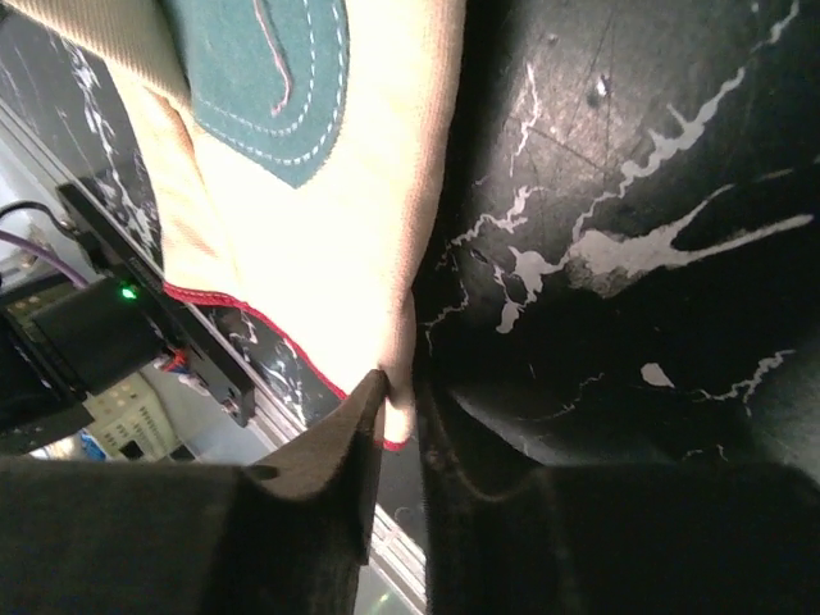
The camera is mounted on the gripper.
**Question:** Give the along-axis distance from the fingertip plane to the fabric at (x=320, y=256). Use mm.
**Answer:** Around 20 millimetres to go.

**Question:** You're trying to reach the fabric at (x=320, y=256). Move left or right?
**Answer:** left

